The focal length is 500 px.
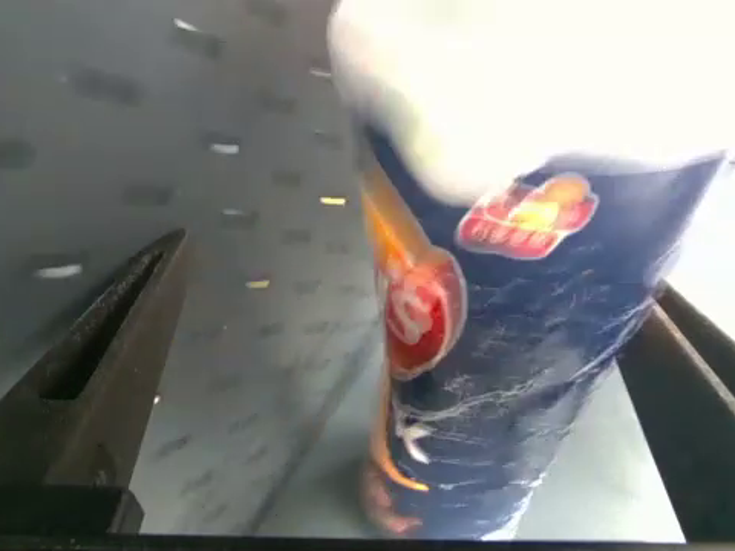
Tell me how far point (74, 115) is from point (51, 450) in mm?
60

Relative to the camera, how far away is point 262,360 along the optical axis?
180 millimetres

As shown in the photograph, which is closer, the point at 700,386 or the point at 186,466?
the point at 700,386

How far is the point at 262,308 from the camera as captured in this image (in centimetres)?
16.8

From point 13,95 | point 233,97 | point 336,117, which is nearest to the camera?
point 13,95

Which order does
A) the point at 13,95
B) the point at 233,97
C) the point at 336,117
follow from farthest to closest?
the point at 336,117
the point at 233,97
the point at 13,95

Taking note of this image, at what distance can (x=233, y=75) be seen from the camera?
0.399 ft

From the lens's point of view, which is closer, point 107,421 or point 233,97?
point 107,421

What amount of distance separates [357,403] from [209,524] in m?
0.099

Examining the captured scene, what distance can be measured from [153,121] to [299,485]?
0.178 metres

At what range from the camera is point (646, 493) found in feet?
0.759

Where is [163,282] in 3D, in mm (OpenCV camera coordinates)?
(-44, 2, 107)

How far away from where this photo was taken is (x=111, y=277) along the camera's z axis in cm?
10.9

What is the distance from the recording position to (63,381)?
82 millimetres

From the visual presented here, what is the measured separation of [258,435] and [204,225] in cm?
10.0

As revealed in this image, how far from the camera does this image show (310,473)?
9.10 inches

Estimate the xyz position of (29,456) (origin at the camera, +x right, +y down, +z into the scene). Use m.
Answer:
(-0.047, 0.025, 0.067)

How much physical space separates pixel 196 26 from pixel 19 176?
4.9cm

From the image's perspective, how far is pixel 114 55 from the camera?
9.3 centimetres

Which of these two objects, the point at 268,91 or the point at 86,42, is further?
the point at 268,91

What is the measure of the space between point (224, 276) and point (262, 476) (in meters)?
0.107

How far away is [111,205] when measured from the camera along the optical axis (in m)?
0.104

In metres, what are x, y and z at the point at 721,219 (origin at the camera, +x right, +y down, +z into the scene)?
(0.267, -0.042, 0.385)
